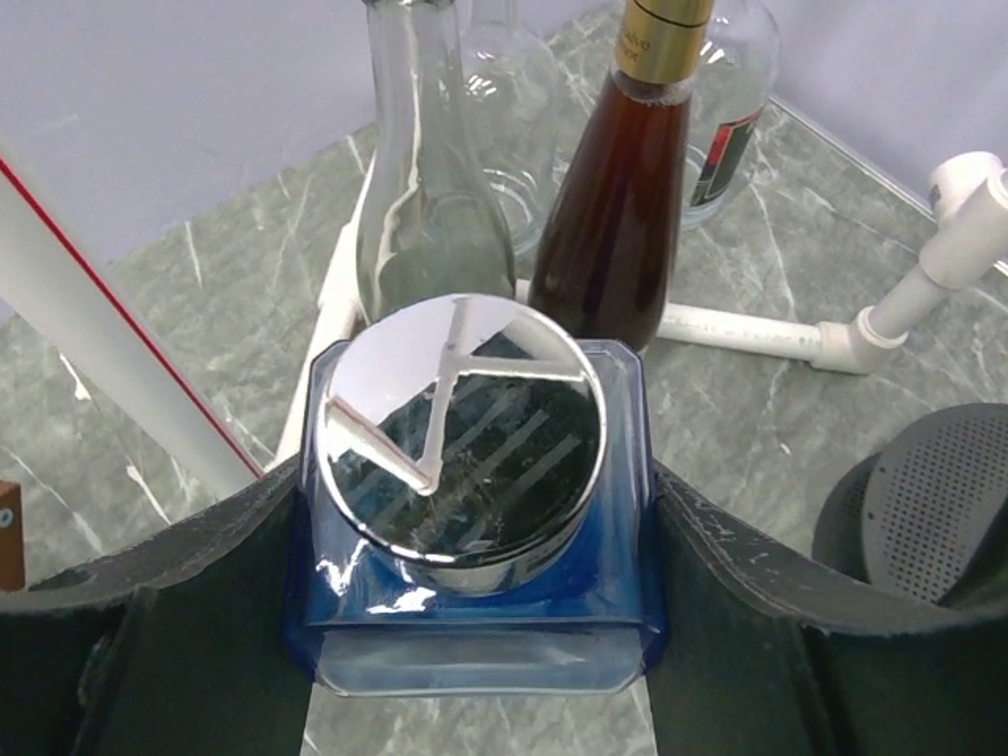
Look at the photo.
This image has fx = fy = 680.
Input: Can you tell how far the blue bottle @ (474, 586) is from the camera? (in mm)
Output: 101 mm
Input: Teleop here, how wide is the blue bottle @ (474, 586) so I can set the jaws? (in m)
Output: 0.058 m
